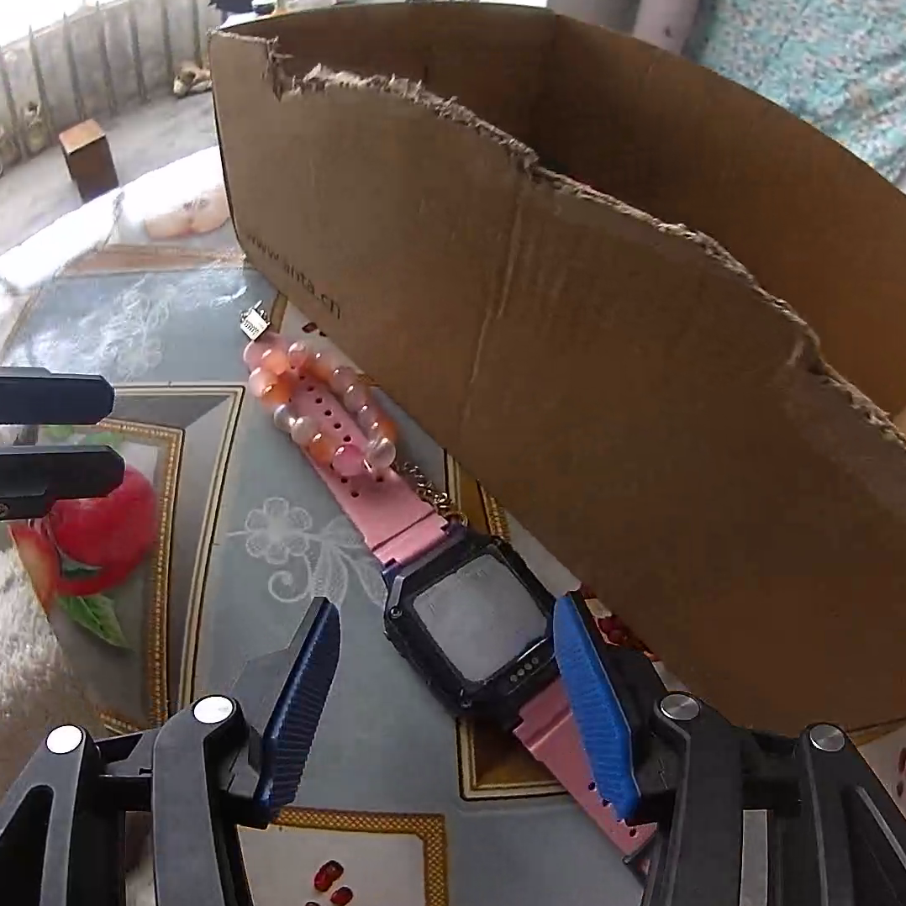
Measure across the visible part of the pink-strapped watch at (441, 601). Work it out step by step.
Real span: about 4.5 cm
Endpoints: (392, 642), (510, 546)
Span in the image = sqrt((510 - 392)^2 + (642 - 546)^2) = 152 px
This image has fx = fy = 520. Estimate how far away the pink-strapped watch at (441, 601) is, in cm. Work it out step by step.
Distance from the camera = focal length * real span / span in the image = 520 * 4.5 / 152 = 15.4 cm
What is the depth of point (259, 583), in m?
0.153
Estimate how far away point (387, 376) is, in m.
0.191
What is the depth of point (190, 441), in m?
0.175
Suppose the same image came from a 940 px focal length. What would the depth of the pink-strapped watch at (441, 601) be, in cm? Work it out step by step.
Distance from the camera = focal length * real span / span in the image = 940 * 4.5 / 152 = 27.8 cm
